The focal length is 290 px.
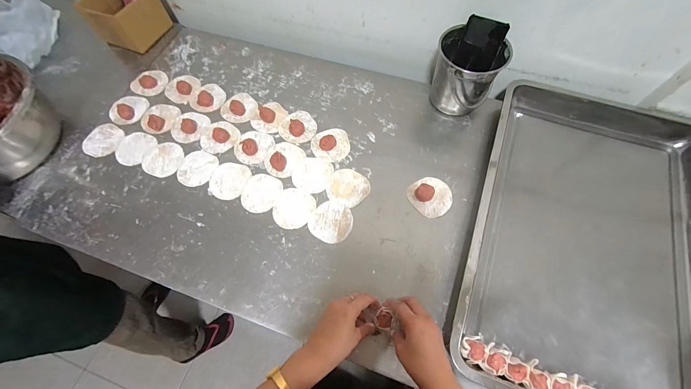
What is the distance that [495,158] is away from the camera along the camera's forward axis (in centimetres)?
55.0

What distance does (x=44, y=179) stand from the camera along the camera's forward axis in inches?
23.67

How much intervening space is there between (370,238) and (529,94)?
1.608ft

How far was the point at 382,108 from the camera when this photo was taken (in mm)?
662

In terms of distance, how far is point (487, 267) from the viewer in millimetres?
509

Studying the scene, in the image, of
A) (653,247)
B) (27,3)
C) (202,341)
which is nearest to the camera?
(653,247)

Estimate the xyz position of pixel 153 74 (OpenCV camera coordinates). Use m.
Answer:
(-0.466, -0.291, 0.705)

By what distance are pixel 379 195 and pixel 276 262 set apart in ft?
0.755

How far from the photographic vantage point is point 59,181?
60.0 cm

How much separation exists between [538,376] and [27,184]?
984mm

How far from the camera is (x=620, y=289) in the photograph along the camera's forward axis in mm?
500

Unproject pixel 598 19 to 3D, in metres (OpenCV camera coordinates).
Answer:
(0.458, -0.316, 0.524)

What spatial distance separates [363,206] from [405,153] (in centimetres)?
15.2

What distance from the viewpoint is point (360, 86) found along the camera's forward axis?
69.2 centimetres

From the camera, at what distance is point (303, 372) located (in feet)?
1.217

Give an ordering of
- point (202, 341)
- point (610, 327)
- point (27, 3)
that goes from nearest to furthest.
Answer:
point (610, 327) → point (27, 3) → point (202, 341)

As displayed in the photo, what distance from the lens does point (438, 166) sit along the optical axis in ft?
1.961

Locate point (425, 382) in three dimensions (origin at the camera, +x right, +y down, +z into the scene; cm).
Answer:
(10.1, 23.7, 36.6)

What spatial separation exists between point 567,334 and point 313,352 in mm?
419

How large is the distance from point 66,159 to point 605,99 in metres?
1.159

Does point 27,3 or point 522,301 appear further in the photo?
point 27,3

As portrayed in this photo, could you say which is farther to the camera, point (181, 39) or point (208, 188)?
point (181, 39)

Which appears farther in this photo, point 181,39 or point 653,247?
point 181,39
